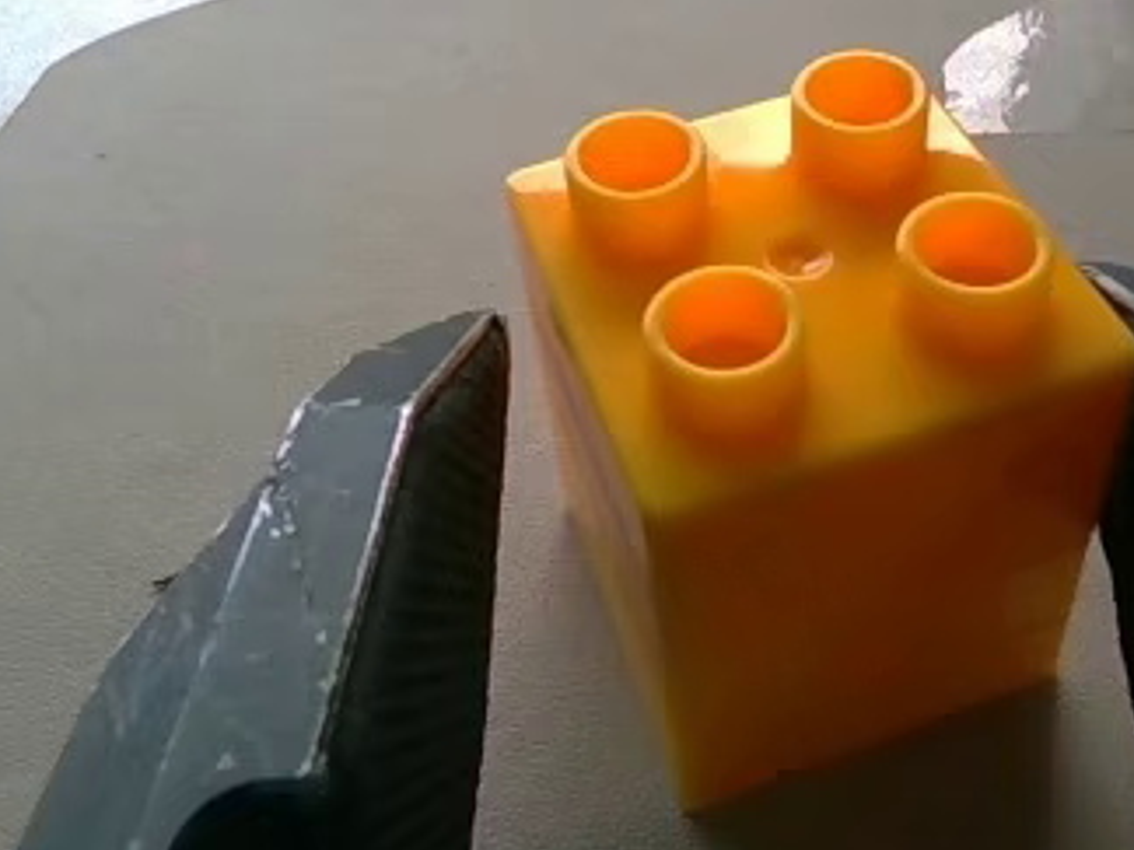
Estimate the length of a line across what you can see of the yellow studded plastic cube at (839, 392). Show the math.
Actual size ≈ 4.7 cm
Edge pixels: (731, 113), (961, 707)
Size in pixels = √((961 − 731)² + (707 − 113)²) = 637 px
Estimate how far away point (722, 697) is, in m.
0.096
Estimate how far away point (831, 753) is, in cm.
10.1
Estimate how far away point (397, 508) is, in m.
0.073
